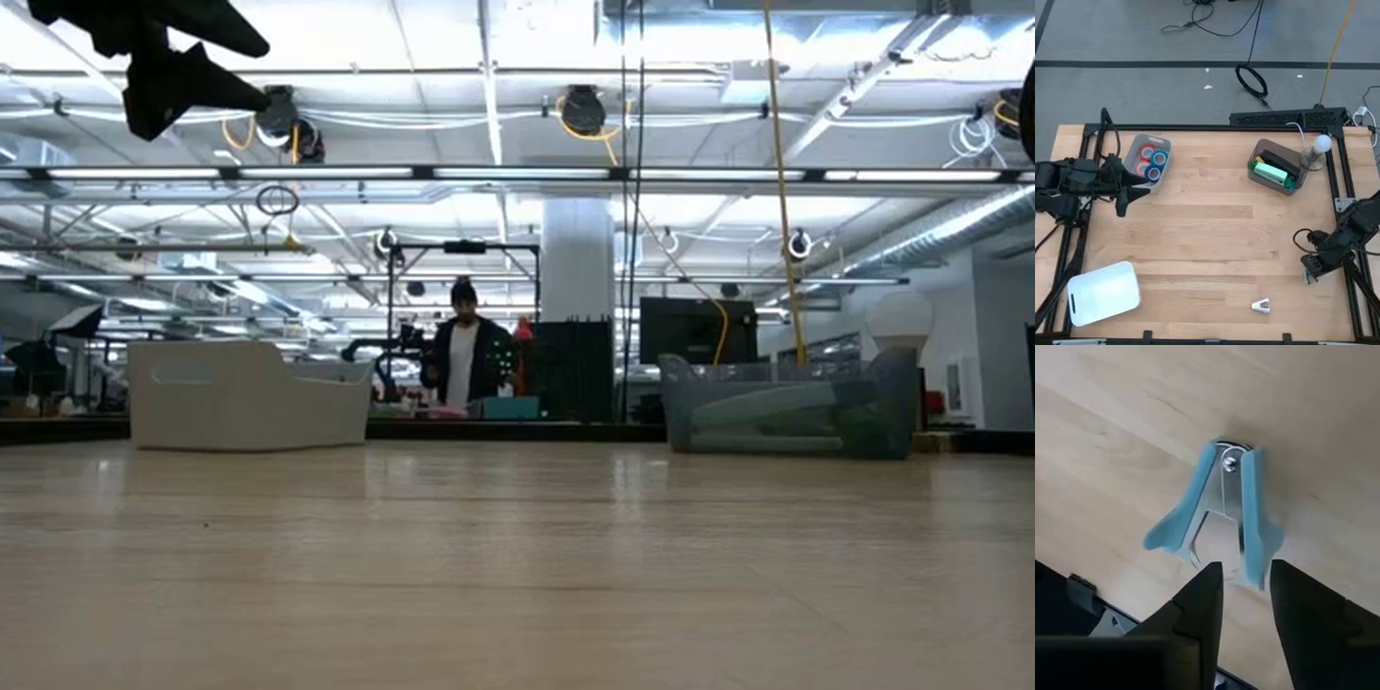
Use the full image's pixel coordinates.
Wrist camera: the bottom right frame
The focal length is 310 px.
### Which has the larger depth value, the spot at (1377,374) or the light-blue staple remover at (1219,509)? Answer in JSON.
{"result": "light-blue staple remover at (1219,509)"}

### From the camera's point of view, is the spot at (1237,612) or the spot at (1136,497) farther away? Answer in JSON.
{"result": "spot at (1237,612)"}

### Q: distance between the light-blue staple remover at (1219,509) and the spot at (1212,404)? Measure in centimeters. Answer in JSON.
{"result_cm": 3.8}

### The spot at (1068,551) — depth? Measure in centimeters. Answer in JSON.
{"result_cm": 26.3}

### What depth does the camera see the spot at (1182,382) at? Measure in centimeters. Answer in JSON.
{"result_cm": 11.2}

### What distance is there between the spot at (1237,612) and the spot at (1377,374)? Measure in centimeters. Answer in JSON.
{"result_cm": 15.8}

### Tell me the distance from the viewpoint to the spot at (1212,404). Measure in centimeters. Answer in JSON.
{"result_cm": 11.2}

